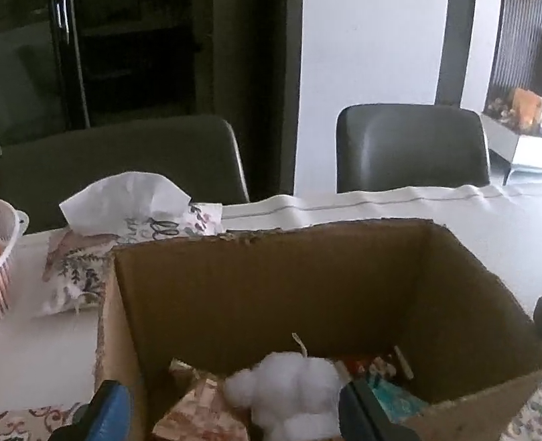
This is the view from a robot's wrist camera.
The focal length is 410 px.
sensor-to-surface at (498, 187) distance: 71.6 cm.
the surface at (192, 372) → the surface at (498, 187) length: 68.4 cm.
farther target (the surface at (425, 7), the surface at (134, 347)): The surface at (425, 7).
